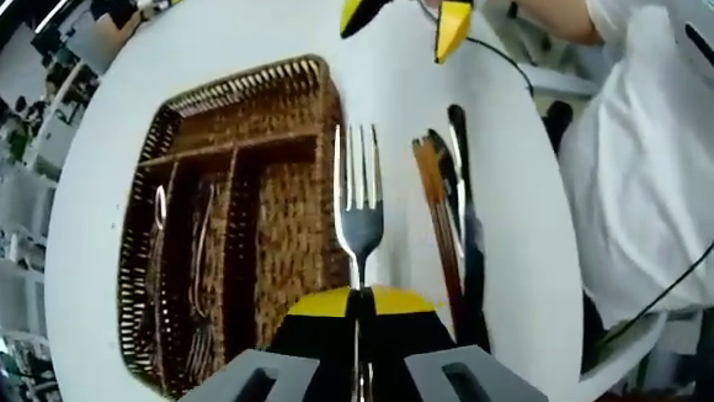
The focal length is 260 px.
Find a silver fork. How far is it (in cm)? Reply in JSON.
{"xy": [357, 205], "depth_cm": 14.1}
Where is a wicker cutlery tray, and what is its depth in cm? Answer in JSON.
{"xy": [236, 155], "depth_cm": 20.3}
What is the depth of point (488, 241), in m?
0.174
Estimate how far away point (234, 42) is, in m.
0.353
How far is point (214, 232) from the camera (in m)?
0.216
